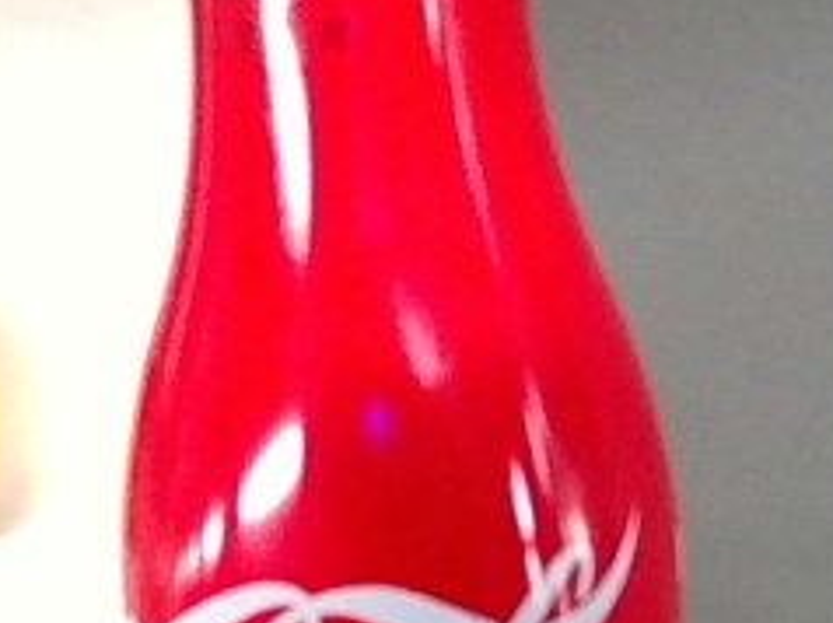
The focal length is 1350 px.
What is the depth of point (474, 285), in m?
0.10
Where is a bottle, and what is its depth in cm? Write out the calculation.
Pixel: (400, 509)
Endpoints: (155, 339), (628, 339)
Size in pixels = 628 − 155 = 473 px
Actual size ≈ 3.8 cm
Depth = focal length × actual size / size in pixels = 1350 × 3.8 / 473 = 10.8 cm
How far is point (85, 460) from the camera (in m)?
0.41
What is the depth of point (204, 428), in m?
0.10
